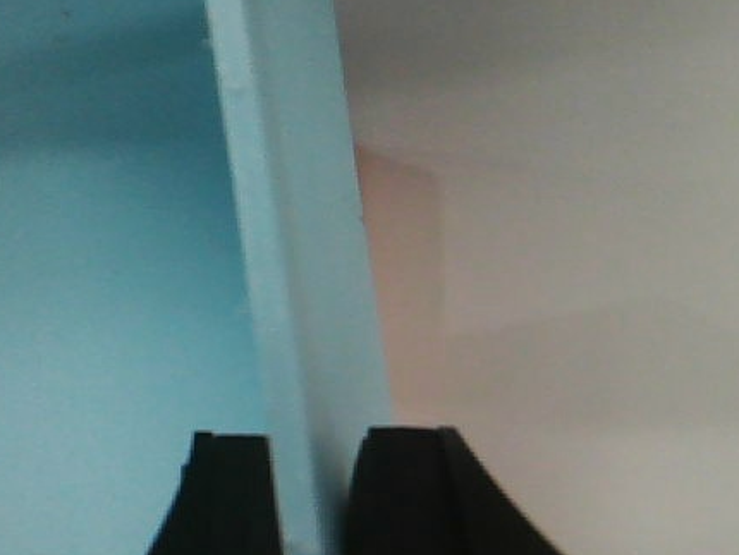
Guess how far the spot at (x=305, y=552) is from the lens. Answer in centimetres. 9.3cm.
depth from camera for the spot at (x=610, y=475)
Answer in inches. That's 13.9in.
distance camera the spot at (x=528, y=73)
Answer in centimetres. About 40.4cm from the camera.
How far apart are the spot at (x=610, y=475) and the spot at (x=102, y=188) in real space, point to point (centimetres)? Approximately 24.1cm.
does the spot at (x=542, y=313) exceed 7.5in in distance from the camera Yes.
